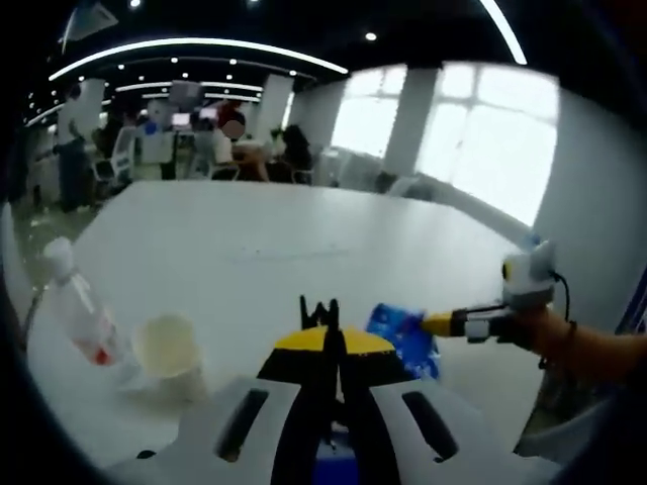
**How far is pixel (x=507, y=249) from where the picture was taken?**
Looks like 108.2 cm.

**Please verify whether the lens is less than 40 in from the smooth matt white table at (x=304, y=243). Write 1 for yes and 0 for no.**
1

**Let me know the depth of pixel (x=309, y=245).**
Close to 52.4 cm.

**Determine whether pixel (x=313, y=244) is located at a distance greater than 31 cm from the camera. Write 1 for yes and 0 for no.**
1

